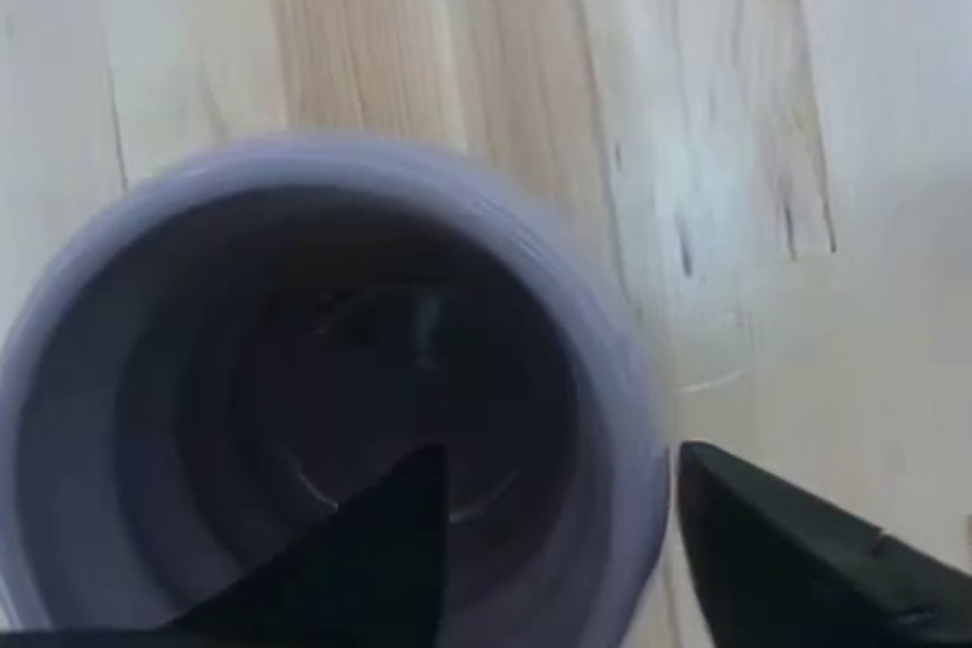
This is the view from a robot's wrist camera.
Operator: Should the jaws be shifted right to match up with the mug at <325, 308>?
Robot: No
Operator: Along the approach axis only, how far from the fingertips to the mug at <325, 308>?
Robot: 54 mm
